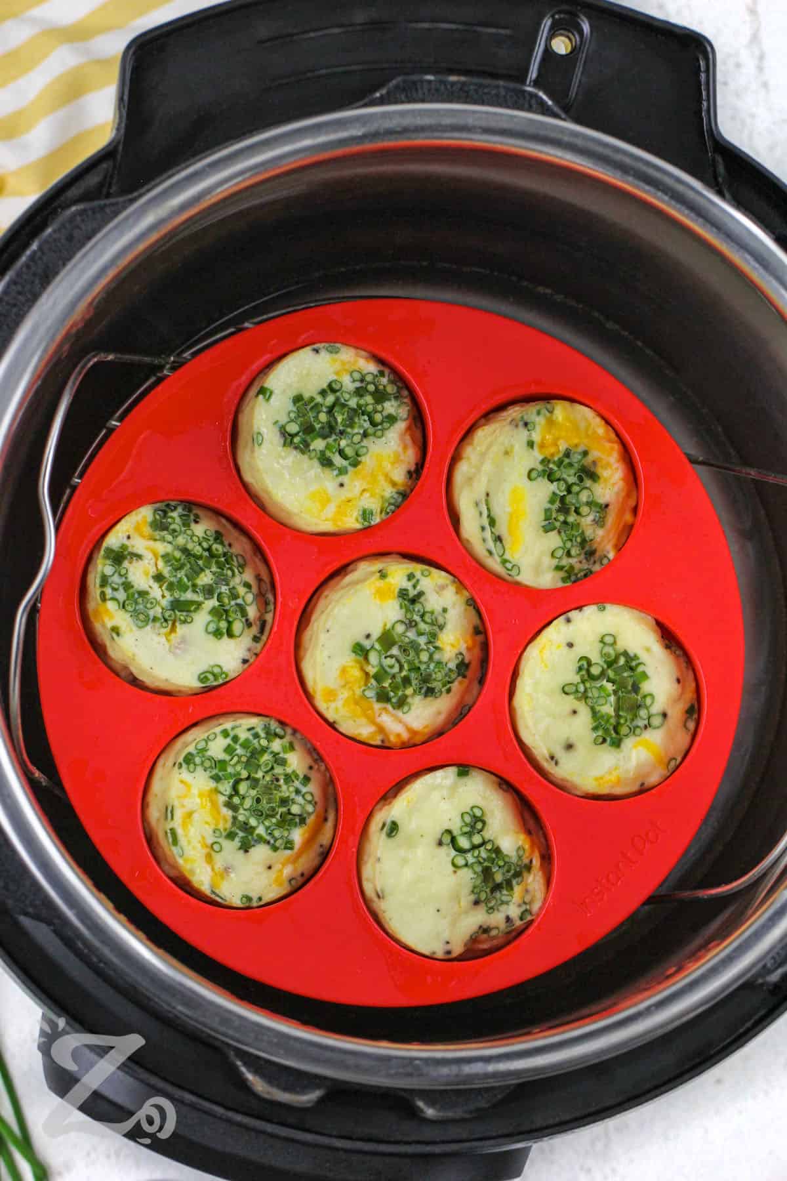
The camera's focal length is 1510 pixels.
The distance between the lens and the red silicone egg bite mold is 42.6 centimeters.
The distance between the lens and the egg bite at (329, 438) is 42.9 centimeters.
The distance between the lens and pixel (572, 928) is 42.9 centimeters.
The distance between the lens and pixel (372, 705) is 42.7 centimeters.
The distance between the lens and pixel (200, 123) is 40.0 centimeters.
